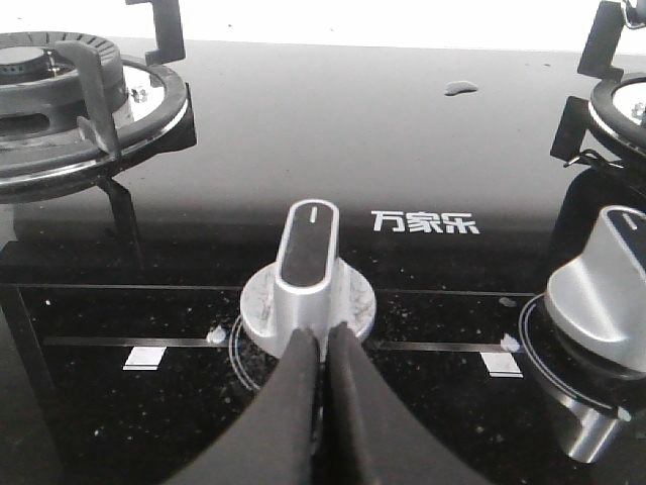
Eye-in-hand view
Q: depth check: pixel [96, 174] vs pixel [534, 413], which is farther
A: pixel [96, 174]
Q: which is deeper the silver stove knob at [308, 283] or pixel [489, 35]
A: pixel [489, 35]
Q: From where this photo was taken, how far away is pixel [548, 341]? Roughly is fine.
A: roughly 173 mm
